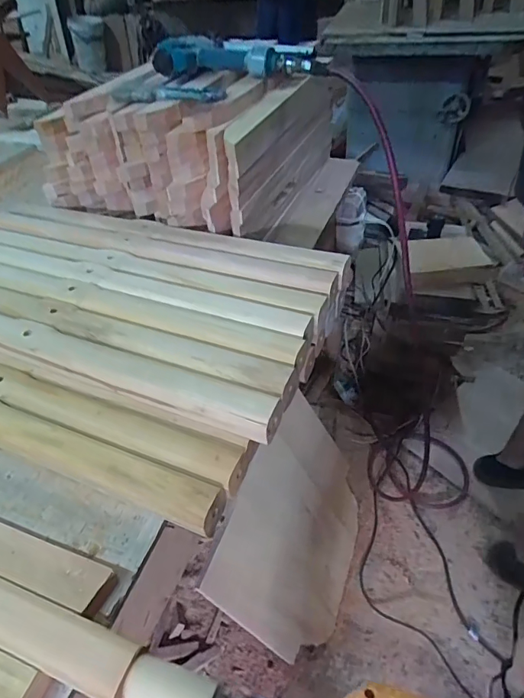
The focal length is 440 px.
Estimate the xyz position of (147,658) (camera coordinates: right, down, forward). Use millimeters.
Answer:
(-96, 260, 373)

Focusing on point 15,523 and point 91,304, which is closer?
point 15,523

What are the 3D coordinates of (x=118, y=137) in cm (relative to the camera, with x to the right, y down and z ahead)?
(-24.6, -36.2, 76.2)

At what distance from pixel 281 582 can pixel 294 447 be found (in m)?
0.279

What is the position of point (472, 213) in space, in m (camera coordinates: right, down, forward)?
(0.917, -0.591, 1.938)

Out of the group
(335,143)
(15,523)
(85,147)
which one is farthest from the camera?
(335,143)

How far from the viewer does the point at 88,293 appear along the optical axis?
649 millimetres

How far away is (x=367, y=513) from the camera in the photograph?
1.232 m

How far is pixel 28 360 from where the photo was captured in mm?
594

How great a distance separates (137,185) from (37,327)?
13.33 inches

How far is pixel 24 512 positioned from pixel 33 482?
0.120ft

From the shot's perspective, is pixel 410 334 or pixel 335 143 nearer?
pixel 410 334

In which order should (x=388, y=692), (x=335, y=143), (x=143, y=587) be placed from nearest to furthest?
1. (x=388, y=692)
2. (x=143, y=587)
3. (x=335, y=143)

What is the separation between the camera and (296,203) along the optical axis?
3.265 ft

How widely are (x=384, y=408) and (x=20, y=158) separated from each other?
1.329m

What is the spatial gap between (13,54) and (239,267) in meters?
2.421

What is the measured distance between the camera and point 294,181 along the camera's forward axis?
951 mm

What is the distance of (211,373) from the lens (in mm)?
523

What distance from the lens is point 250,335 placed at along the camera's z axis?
562mm

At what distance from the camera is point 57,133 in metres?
0.820

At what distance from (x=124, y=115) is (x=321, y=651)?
1.170m

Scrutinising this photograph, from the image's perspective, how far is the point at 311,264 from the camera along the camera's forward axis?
0.651 m

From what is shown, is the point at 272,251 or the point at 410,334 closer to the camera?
the point at 272,251
